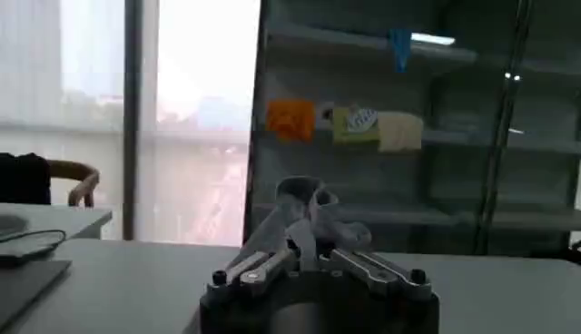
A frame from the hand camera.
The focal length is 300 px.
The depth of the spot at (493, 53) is 119 cm.
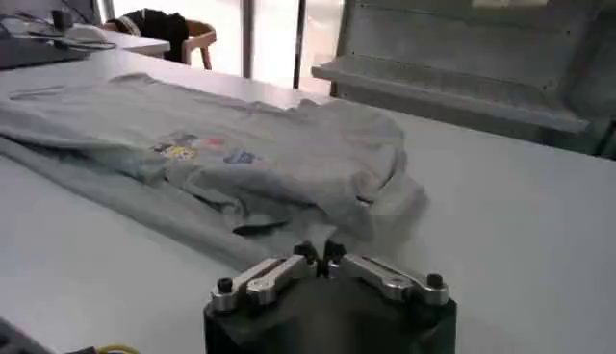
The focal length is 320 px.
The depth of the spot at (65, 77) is 61 cm.
